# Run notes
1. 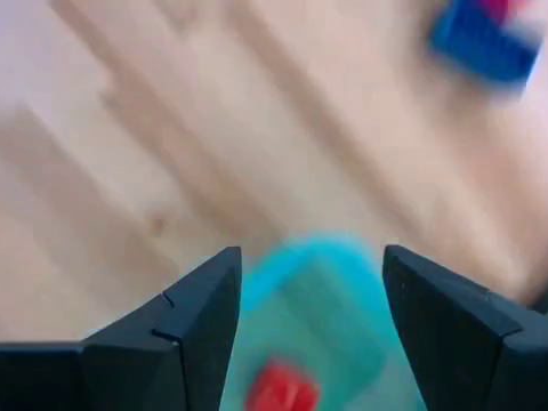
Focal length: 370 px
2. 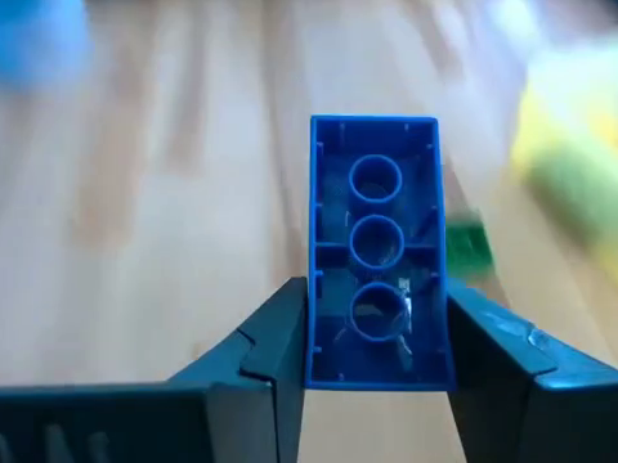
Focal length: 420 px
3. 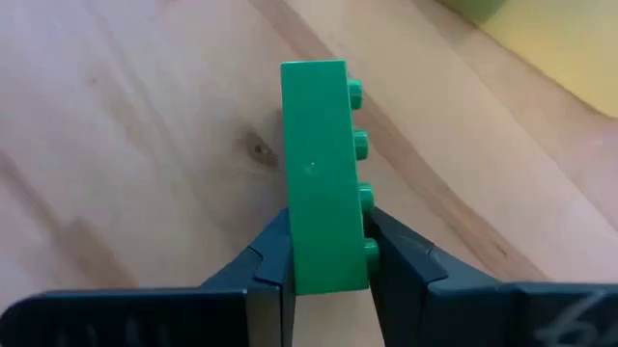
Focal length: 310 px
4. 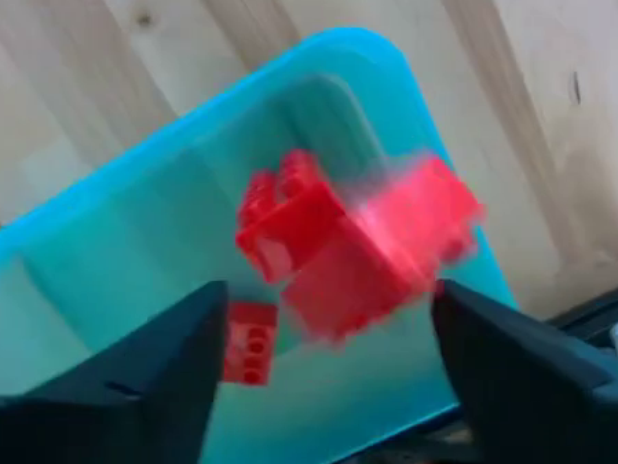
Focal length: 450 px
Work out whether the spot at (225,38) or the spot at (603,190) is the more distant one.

The spot at (603,190)

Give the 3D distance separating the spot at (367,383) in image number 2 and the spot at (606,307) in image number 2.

Approx. 206 millimeters

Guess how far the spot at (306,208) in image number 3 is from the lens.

Approx. 83 millimeters

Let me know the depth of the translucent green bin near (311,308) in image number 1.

Approx. 234 millimeters

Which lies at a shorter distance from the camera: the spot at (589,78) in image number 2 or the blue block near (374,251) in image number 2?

The blue block near (374,251) in image number 2

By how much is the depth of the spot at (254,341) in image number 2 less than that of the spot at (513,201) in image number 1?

183 millimeters

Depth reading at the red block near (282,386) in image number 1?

Approx. 218 millimeters

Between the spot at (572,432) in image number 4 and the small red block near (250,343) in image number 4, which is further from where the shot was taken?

The small red block near (250,343) in image number 4

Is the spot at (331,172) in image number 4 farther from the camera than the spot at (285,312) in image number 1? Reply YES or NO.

NO

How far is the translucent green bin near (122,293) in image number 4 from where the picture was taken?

Approx. 208 millimeters

